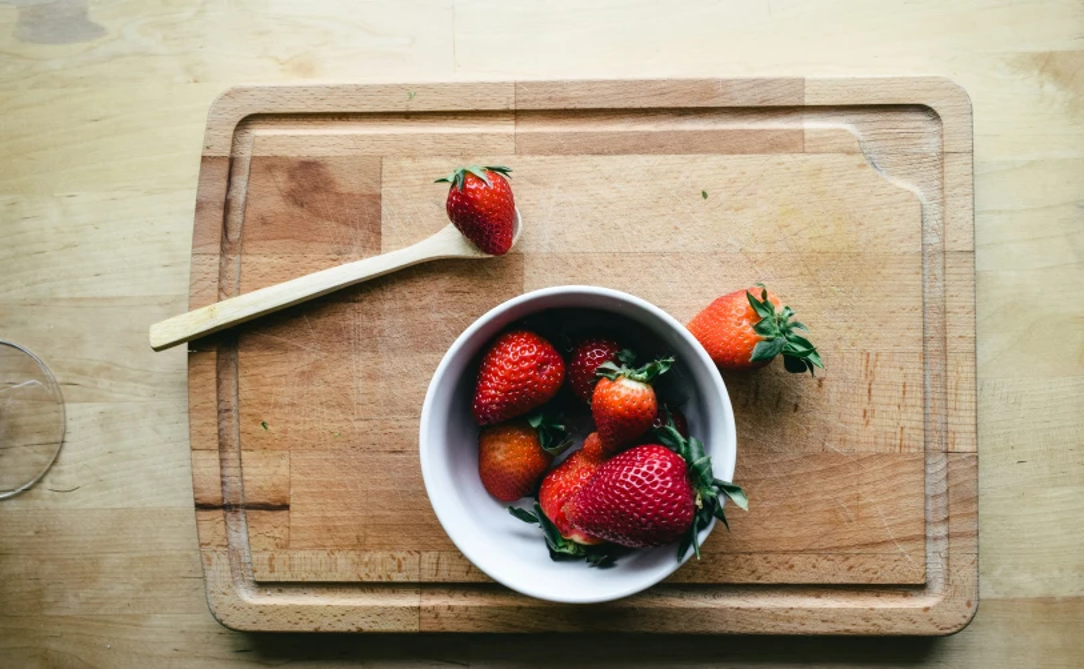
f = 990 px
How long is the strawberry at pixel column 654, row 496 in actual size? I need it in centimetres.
around 7.1 cm

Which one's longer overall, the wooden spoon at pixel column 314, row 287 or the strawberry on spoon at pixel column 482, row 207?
the wooden spoon

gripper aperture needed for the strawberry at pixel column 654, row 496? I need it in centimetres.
around 4.7 cm

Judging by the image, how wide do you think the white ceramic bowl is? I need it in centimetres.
around 13.5 cm

